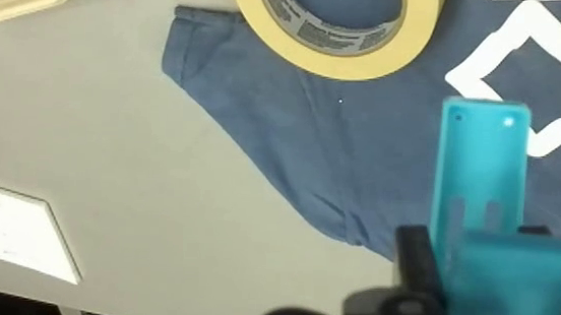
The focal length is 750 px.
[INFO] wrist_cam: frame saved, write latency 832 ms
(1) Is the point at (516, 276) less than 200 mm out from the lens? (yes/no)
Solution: yes
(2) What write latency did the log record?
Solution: The log recorded a write latency of 832 ms.
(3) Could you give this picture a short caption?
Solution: Tape roll on blue fabric
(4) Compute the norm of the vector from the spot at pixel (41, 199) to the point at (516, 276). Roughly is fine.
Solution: 655 mm
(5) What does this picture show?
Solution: A roll of yellow tape rests on dark blue fabric with white markings, laid on a pale surface, with a bright turquoise gripper part in the lower right.
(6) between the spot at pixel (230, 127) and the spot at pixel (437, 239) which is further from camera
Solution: the spot at pixel (230, 127)
